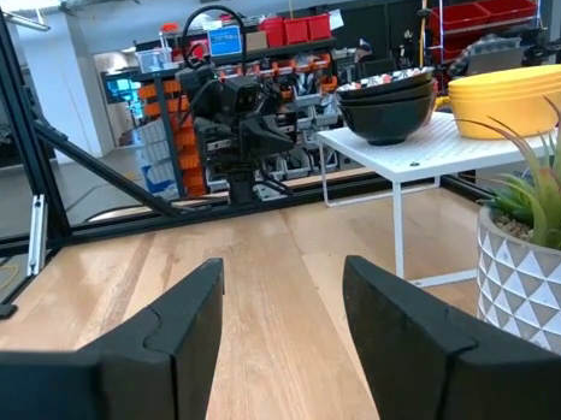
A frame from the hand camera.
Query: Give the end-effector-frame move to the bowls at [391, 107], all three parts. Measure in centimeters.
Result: right: 16.1 centimetres / up: 0.5 centimetres / forward: 36.5 centimetres
